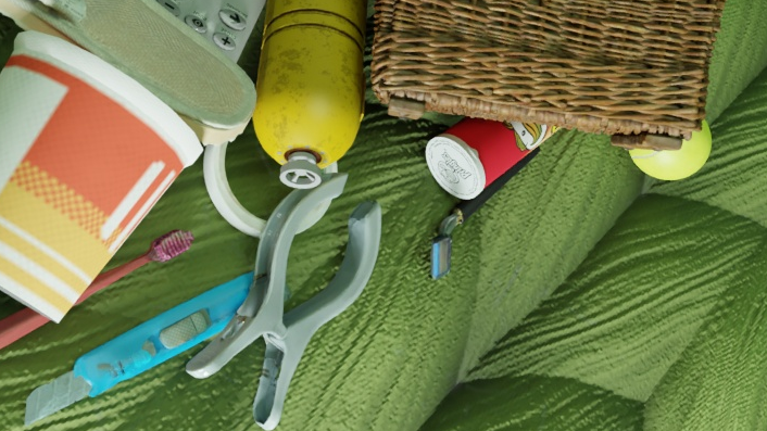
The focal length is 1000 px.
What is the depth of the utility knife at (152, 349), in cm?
61.2
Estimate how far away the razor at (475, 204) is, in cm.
74.6
